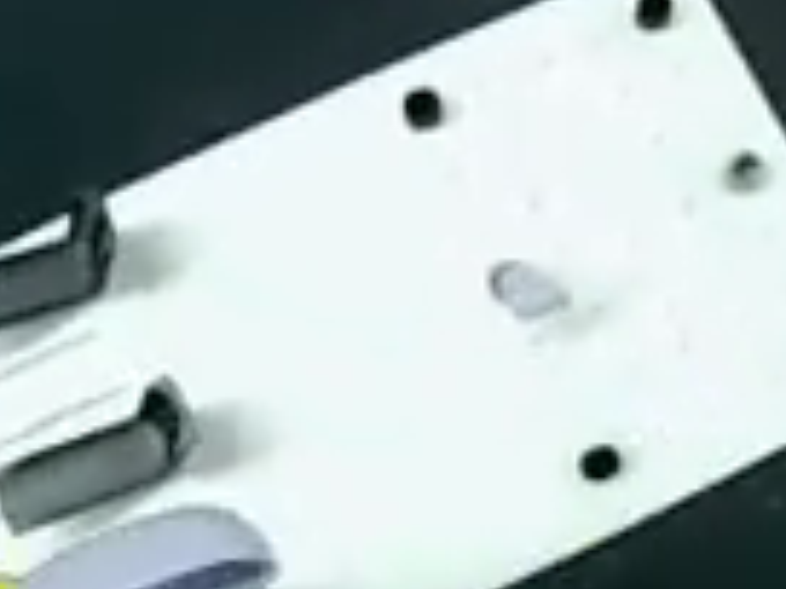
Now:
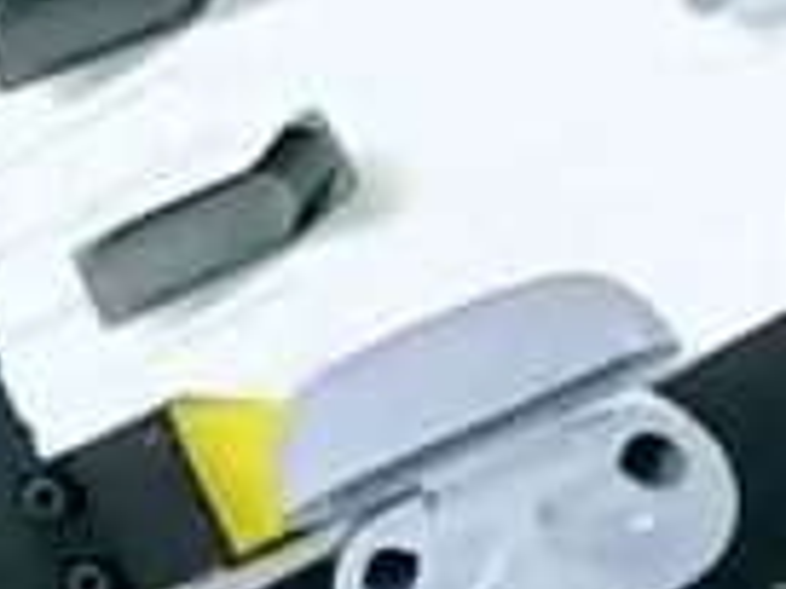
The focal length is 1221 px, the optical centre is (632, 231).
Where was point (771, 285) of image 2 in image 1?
[557, 535]
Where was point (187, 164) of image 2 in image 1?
[85, 412]
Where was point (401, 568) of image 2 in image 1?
out of view
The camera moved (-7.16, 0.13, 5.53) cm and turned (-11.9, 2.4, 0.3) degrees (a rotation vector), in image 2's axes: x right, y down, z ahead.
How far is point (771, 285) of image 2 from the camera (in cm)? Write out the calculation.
Match in image 1: (557, 535)
Lens distortion: too large to triangulate
Depth by eye ~ 30.3 cm
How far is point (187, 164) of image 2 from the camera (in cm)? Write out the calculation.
Match in image 1: (85, 412)
Lens distortion: too large to triangulate
Depth by eye ~ 28.3 cm
